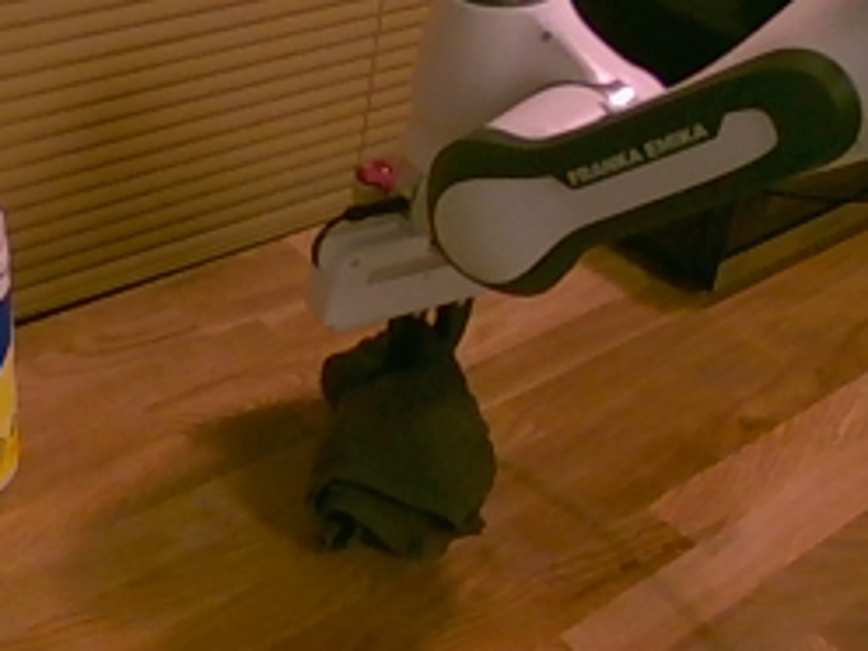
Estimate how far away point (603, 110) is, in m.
0.807
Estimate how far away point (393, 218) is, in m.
0.938
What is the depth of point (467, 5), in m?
0.832
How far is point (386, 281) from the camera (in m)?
0.955
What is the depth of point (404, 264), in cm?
95.4
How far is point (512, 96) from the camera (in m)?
0.852
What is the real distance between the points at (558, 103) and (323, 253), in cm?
20.0
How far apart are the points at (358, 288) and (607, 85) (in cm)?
22.2
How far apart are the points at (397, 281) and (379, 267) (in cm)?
2.1
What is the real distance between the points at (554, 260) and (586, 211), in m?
0.037
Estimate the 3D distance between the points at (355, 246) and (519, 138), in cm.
18.4
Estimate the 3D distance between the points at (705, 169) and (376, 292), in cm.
30.8
